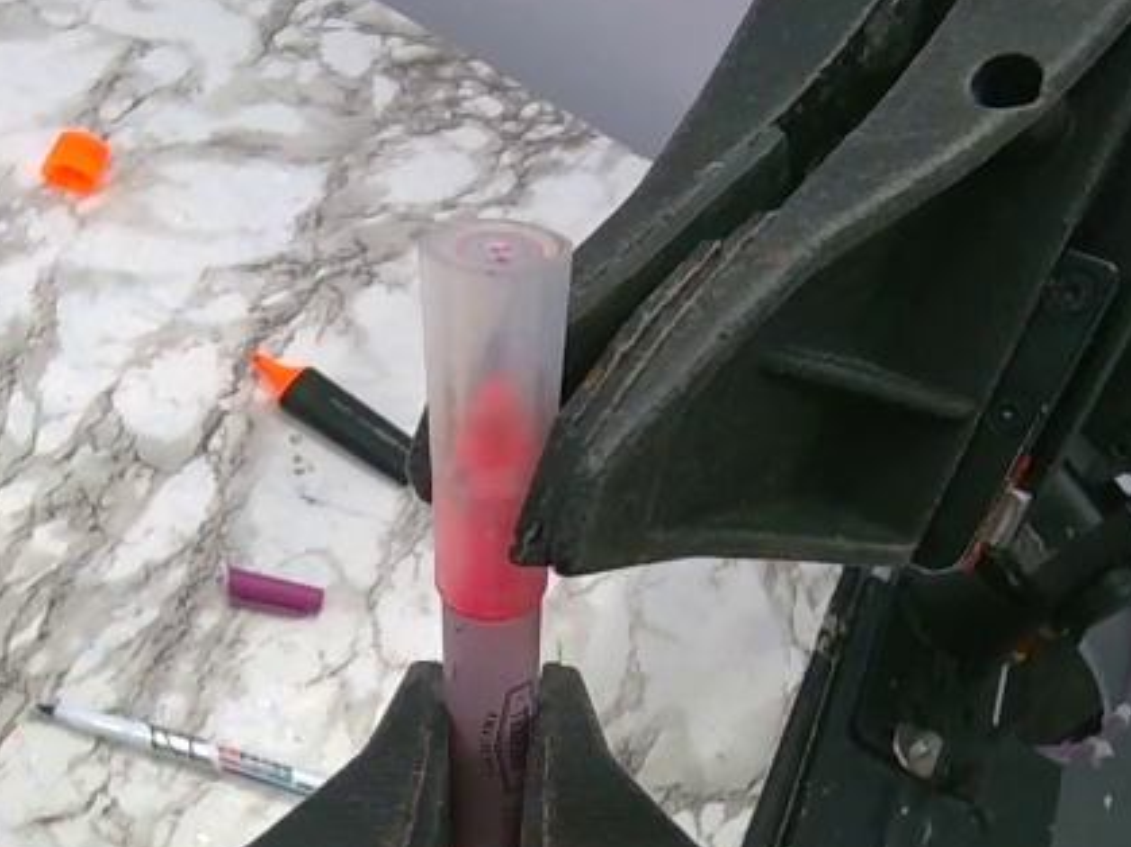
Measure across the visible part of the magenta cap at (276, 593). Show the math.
True span ≈ 4.1 cm
Edge pixels: (227, 584), (322, 603)
Apparent span = √((322 - 227)² + (603 - 584)²) = 97 px
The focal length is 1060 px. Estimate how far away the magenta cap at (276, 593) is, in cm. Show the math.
Depth = focal length × true span / apparent span = 1060 × 4.1 / 97 = 44.8 cm
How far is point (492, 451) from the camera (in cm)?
10.2
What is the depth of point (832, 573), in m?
0.578
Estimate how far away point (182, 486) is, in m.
0.476
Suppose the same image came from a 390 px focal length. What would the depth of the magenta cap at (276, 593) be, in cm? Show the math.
Depth = focal length × true span / apparent span = 390 × 4.1 / 97 = 16.5 cm
